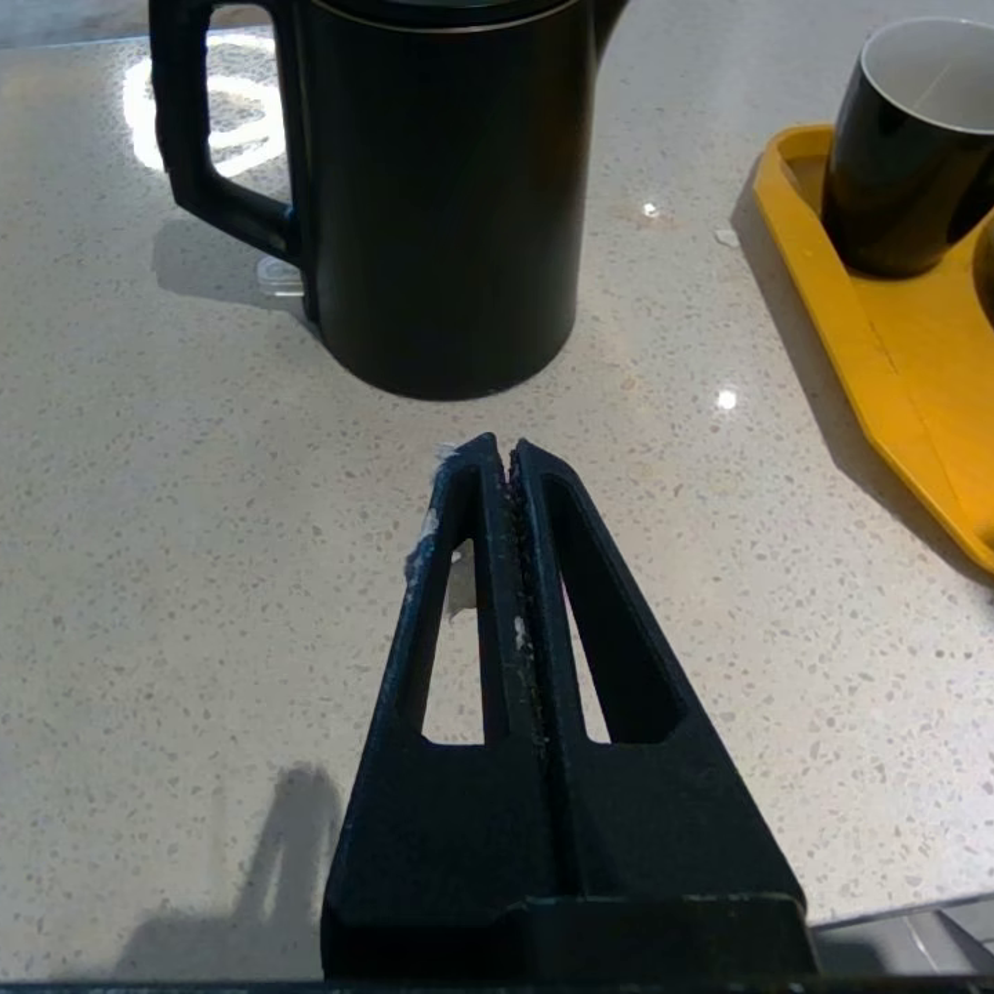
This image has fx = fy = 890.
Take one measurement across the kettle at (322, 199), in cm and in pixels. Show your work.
Actual span ~ 17.5 cm
Edge pixels: (176, 199), (583, 199)
Apparent span = 583 - 176 = 407 px
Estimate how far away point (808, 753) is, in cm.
33.3
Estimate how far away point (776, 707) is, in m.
0.342
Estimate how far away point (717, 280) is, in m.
0.469
